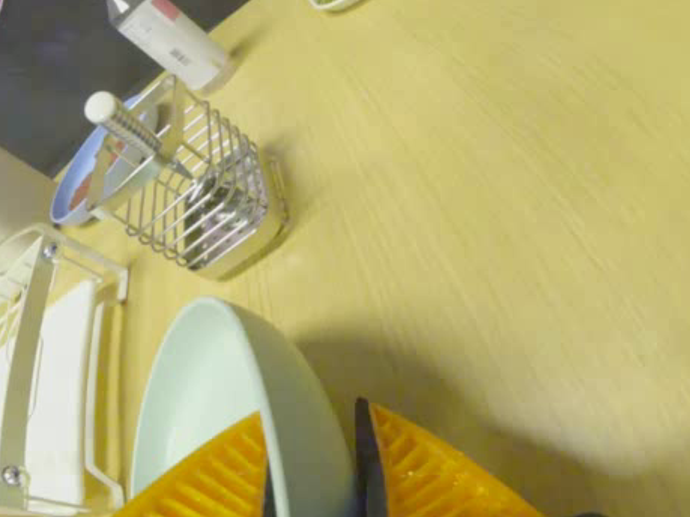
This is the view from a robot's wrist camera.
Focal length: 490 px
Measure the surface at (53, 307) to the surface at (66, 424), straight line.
About 146 mm.
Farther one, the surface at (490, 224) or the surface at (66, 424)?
The surface at (66, 424).
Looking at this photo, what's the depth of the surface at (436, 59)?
About 282 mm.
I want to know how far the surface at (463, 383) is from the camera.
About 180 mm.
